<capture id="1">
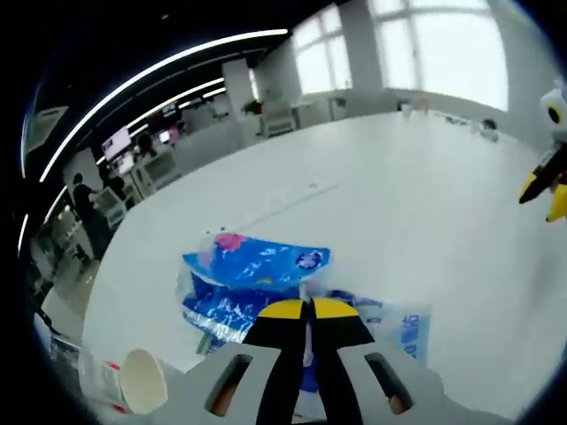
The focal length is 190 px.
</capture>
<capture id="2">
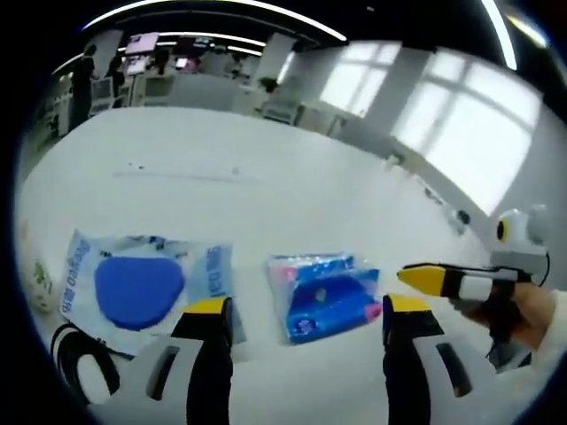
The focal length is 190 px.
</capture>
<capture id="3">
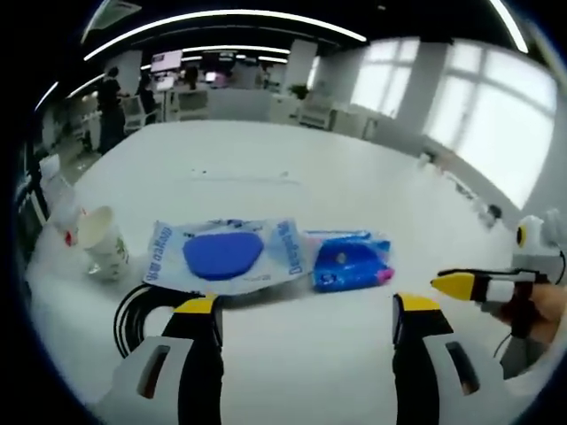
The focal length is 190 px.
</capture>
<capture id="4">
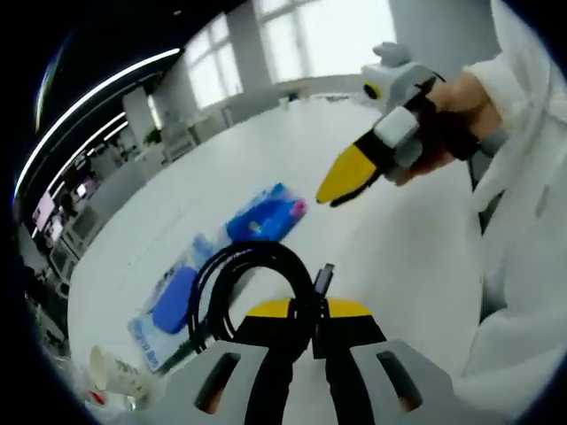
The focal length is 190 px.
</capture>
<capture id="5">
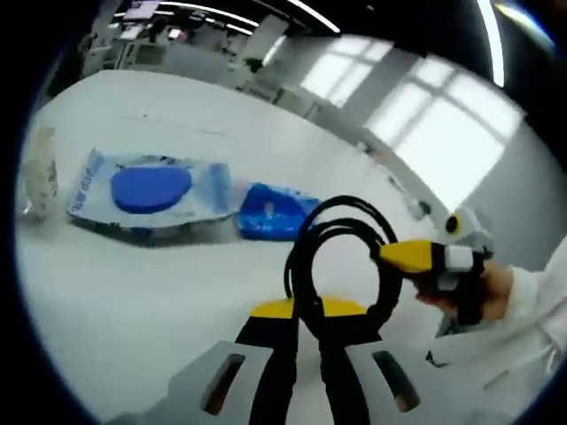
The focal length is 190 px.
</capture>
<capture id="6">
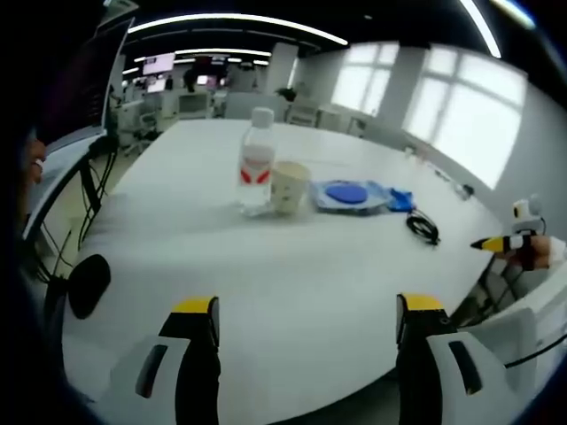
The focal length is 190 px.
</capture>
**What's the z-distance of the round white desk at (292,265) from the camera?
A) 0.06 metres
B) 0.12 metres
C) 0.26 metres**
C

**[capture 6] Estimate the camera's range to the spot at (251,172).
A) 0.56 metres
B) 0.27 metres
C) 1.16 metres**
B

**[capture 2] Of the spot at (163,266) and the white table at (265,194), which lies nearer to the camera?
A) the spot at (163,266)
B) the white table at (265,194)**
A

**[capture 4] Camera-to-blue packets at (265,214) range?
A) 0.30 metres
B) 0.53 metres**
A

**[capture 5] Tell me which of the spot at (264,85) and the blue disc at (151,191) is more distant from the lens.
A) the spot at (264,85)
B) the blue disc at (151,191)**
A

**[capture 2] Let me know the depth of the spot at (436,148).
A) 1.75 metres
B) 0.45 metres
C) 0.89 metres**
A

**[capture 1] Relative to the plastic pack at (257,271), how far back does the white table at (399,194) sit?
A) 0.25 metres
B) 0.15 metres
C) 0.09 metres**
B

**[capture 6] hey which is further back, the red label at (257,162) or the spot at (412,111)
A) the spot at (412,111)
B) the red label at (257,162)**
A

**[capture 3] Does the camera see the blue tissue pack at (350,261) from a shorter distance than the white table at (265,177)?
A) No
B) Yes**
B

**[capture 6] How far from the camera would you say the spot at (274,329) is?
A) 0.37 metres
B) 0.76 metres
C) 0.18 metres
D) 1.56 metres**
C

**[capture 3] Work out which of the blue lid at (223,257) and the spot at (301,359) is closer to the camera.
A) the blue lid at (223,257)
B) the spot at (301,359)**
B

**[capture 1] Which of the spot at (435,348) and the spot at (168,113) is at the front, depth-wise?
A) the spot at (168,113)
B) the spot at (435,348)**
B

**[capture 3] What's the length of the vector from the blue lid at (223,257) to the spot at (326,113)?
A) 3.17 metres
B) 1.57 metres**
A

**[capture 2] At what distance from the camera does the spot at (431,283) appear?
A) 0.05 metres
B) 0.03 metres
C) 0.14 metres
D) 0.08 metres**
C

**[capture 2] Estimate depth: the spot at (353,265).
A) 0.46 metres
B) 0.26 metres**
B

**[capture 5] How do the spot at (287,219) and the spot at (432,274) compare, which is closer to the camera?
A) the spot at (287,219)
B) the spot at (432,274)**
B

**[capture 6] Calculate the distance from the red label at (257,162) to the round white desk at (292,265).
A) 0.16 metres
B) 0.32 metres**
A

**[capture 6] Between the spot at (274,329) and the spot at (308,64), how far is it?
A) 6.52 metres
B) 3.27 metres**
A

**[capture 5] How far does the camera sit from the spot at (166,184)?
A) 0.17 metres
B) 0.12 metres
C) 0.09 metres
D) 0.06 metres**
A

